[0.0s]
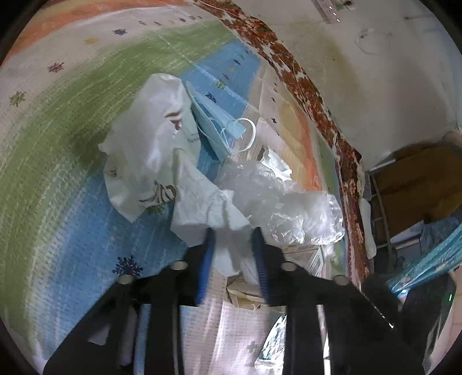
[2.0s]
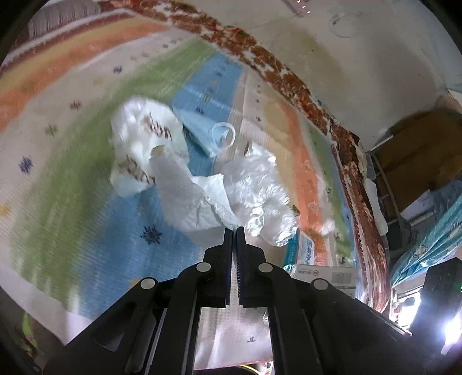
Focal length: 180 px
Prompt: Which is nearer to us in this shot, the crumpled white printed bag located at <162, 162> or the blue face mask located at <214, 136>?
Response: The crumpled white printed bag.

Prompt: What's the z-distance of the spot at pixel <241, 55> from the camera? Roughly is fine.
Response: 652 millimetres.

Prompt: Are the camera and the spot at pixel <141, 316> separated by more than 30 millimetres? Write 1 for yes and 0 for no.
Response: 1

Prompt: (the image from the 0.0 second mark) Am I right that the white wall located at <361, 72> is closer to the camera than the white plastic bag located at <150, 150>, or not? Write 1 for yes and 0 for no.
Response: 0

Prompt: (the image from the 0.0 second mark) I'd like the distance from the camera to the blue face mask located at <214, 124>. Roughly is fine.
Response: 176 millimetres.

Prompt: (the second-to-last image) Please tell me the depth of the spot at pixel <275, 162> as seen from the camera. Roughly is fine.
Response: 270 millimetres.

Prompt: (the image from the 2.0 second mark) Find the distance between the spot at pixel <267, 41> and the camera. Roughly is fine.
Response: 740 millimetres.

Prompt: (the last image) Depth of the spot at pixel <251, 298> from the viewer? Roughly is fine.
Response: 66 millimetres.

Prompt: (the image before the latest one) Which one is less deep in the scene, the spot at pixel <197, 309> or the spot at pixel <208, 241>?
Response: The spot at pixel <208, 241>.

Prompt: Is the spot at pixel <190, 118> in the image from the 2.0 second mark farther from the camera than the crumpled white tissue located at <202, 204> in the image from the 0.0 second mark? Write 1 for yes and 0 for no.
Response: 1

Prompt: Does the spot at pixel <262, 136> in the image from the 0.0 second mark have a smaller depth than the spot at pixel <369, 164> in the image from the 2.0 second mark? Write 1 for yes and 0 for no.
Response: 1

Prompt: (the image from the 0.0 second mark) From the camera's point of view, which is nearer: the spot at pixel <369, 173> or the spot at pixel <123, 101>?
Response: The spot at pixel <123, 101>.

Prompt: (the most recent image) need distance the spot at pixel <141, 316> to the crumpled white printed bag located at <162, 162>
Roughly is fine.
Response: 97 millimetres.

